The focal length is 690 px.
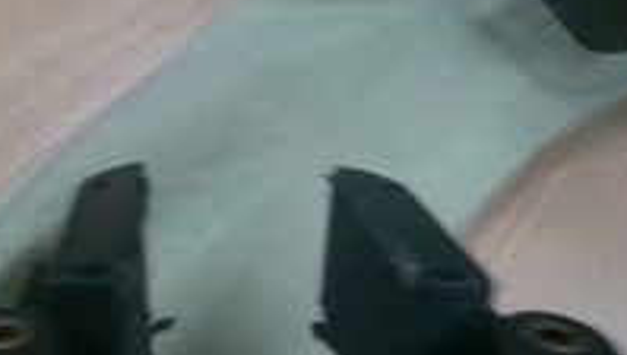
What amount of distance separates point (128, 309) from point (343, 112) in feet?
0.294

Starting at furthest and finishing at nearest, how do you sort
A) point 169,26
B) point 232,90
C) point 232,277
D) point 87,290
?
point 169,26 → point 232,90 → point 232,277 → point 87,290

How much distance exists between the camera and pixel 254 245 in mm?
130

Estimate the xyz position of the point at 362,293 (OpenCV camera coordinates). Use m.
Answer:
(0.006, 0.014, 0.088)

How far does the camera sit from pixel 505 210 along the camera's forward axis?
0.164 meters

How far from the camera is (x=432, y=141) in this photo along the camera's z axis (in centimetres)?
15.9

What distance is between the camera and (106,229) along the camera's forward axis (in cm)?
8.2

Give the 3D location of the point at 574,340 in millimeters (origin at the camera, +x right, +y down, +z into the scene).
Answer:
(26, 17, 76)

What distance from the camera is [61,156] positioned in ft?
0.412

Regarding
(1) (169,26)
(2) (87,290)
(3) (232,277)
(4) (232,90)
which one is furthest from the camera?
(1) (169,26)

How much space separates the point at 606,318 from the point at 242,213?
80 millimetres

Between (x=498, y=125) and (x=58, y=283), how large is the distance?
0.122m

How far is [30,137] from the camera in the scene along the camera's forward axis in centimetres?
14.5

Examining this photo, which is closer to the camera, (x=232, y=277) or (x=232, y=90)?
(x=232, y=277)

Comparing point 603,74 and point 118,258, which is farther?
point 603,74

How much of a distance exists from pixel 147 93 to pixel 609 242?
10.6cm

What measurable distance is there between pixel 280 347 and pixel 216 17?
85 mm

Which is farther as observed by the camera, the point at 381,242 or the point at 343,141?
the point at 343,141

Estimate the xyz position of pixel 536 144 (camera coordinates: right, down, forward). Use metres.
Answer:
(0.050, -0.007, 0.171)

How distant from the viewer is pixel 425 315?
7.7 centimetres

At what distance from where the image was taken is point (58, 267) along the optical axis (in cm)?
7.3

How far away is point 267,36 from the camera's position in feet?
0.532

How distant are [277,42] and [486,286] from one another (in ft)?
0.319
